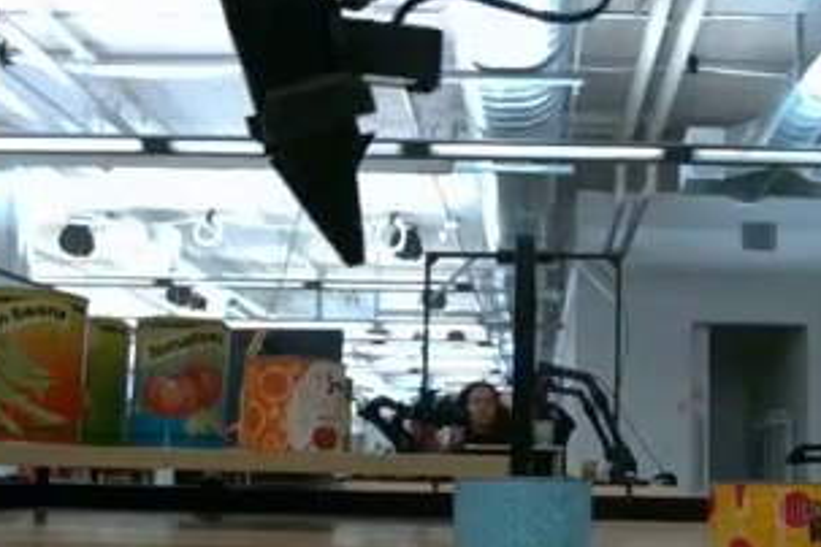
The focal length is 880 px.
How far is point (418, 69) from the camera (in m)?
0.496
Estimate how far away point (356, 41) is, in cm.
48.3
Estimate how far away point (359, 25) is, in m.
0.485
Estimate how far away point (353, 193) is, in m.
0.503
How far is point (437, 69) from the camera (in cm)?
50.1
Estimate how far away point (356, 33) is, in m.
0.484
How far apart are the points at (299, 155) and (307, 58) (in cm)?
5.4
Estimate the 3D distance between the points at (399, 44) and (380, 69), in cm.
1.7
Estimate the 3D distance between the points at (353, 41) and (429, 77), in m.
0.045
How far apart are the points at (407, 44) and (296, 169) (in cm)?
9.3
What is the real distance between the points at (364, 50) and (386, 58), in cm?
1.3
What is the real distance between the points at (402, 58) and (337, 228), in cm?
10.2
